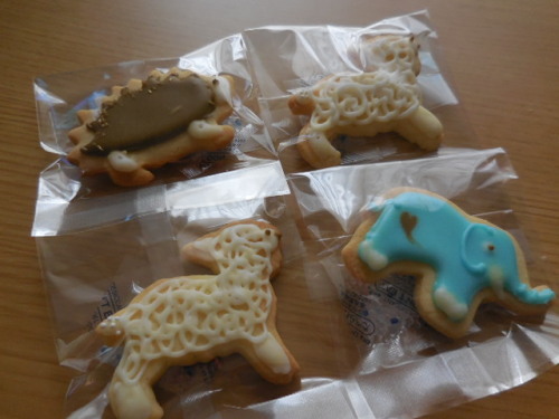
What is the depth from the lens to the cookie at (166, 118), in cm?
18.7
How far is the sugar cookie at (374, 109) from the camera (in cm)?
19.9
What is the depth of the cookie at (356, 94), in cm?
19.9
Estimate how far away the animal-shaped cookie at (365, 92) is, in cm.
19.9
